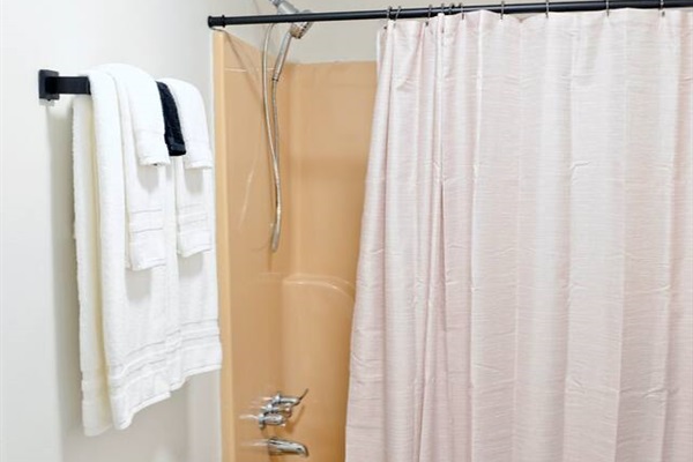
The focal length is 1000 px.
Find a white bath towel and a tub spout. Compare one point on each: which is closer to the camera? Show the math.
White bath towel: at (125, 299), depth ≈ 184.5 cm
Tub spout: at (285, 447), depth ≈ 301.7 cm
Depths: 184.5 < 301.7
Answer: white bath towel
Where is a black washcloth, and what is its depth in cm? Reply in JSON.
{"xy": [171, 121], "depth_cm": 198.3}
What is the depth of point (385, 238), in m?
2.50
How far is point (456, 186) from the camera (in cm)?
245.8
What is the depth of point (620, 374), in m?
2.43
